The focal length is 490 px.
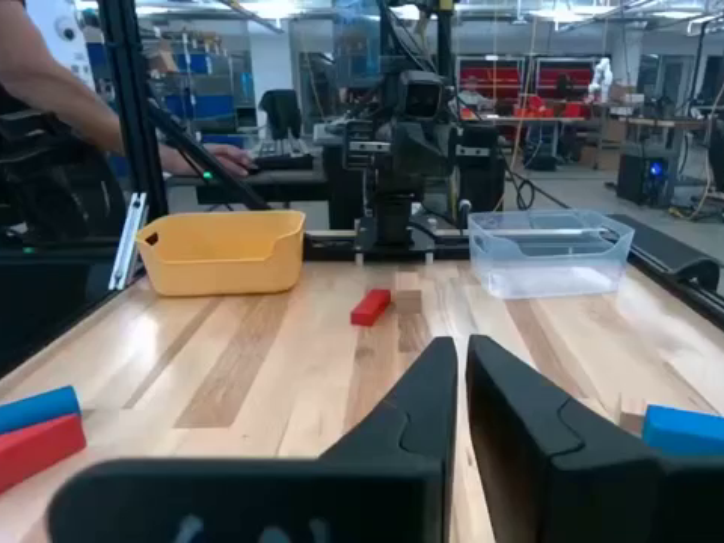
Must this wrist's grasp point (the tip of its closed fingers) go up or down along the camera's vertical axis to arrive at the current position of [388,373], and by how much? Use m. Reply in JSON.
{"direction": "down", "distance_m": 0.076}

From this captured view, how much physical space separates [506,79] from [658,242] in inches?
174.60

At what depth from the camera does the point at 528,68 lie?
4.610 metres

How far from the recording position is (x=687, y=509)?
0.034 meters

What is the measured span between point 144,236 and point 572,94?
4912 mm

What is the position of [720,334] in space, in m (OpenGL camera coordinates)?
(0.389, -0.068, -0.493)

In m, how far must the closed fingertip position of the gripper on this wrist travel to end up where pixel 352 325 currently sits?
0.454

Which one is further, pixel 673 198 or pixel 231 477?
pixel 673 198

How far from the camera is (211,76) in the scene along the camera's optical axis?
4.794 m

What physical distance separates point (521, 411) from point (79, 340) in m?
0.584

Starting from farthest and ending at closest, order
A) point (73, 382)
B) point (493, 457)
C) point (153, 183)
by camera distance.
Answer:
point (153, 183) → point (73, 382) → point (493, 457)

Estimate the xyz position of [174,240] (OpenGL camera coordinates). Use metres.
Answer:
(-0.261, 0.043, -0.719)

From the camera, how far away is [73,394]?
0.392 meters

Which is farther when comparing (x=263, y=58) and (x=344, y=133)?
(x=263, y=58)

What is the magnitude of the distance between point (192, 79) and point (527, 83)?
3.184m

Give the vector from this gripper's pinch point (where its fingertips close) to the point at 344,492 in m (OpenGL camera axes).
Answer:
(-0.023, 0.003, 0.071)

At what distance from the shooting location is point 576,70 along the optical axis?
456.0 centimetres

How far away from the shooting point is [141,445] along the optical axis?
38.1 cm

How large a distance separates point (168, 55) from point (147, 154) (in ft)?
15.106

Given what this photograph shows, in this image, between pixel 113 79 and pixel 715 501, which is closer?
pixel 715 501

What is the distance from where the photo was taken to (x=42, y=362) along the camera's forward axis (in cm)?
51.0

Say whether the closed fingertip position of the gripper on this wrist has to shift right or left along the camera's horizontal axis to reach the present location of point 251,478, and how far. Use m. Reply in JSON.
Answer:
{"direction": "left", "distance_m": 0.030}

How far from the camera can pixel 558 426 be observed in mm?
64

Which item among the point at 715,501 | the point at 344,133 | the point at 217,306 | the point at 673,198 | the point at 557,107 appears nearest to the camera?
the point at 715,501

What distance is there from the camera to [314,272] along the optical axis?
727mm

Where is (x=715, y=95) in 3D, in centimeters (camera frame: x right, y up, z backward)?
(318.4, 158.9, -409.1)
